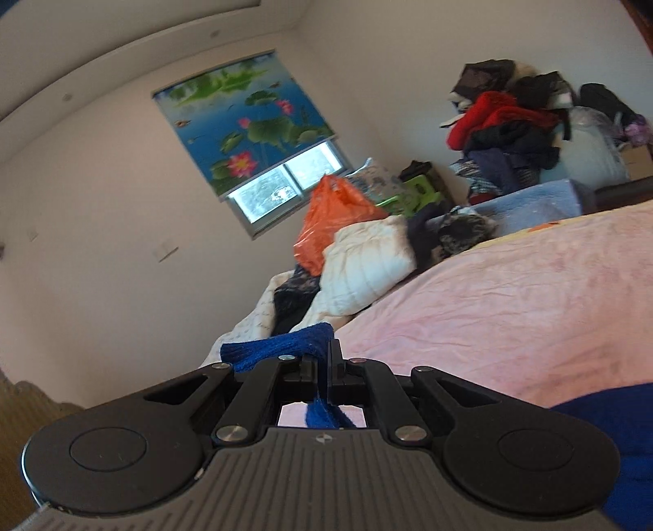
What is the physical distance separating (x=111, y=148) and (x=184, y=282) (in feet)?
3.921

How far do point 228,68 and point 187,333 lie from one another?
2174 mm

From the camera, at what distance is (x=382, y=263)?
0.783m

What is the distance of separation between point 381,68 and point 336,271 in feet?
7.338

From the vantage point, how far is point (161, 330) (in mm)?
1824

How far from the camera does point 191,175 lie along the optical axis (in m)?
1.989

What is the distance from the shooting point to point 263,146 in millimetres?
2212

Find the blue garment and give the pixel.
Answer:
(282, 347)

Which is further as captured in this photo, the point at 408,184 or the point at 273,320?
the point at 408,184

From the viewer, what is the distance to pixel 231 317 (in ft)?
6.693

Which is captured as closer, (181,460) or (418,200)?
(181,460)

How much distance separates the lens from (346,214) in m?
1.088

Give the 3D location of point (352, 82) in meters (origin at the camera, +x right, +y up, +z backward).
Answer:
(0.257, 1.809, -2.487)

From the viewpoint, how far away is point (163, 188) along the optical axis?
6.210ft

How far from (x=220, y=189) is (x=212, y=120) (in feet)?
1.938

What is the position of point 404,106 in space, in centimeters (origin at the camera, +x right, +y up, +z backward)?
(68.6, 144.0, -229.2)

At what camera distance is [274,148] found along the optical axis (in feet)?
7.375

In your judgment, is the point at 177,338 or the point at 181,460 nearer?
the point at 181,460
